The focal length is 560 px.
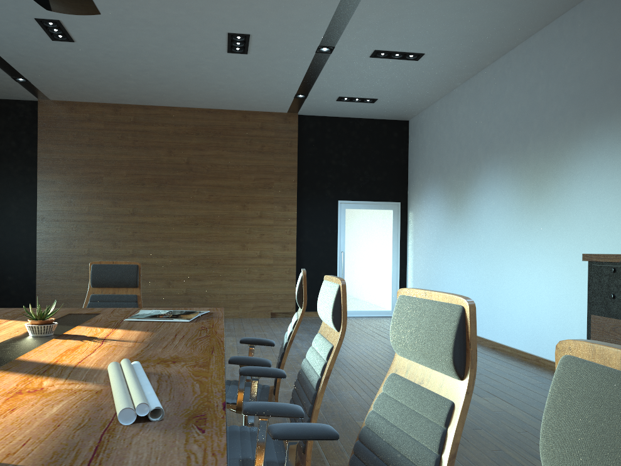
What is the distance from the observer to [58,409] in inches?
57.4

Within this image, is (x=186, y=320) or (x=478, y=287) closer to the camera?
(x=186, y=320)

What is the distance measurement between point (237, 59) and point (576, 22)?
158 inches

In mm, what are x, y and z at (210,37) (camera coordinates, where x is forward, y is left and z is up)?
(6630, 1179, 2292)

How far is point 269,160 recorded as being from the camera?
10078mm

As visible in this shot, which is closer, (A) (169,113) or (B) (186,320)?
(B) (186,320)

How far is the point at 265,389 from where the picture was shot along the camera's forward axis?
128 inches

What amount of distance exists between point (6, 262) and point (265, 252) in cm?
439

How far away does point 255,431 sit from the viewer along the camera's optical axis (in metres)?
2.44

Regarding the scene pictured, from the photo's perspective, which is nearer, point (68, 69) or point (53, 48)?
point (53, 48)

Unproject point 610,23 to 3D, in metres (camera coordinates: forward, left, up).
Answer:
(5.14, -2.73, 1.91)

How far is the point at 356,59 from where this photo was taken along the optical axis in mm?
7328

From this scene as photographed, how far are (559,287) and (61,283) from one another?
306 inches

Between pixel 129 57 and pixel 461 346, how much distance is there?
7084 millimetres

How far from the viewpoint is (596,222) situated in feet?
17.1

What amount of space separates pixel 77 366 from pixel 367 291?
866 cm

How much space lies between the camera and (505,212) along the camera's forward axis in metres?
6.90

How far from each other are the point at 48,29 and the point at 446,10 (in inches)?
176

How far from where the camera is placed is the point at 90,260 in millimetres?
9544

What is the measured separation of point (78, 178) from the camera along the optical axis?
9554 millimetres

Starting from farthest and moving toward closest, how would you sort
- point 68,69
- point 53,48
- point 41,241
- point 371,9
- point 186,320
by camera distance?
1. point 41,241
2. point 68,69
3. point 53,48
4. point 371,9
5. point 186,320

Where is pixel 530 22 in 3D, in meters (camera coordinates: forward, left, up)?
(6.07, -2.36, 2.26)

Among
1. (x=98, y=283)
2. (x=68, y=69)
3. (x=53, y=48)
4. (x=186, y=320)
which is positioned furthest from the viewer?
(x=68, y=69)
